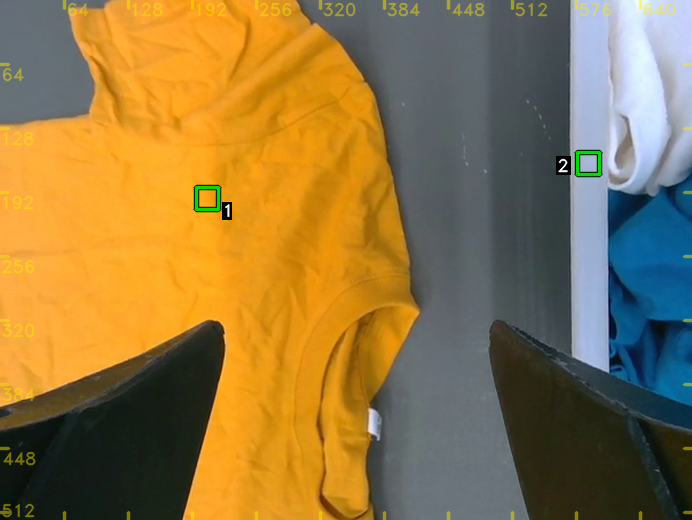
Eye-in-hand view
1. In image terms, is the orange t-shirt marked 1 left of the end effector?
yes
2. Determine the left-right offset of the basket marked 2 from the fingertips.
Close to 9.2 cm to the right.
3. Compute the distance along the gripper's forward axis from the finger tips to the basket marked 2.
It's 6.5 cm.
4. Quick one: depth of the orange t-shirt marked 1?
Depth: 30.8 cm.
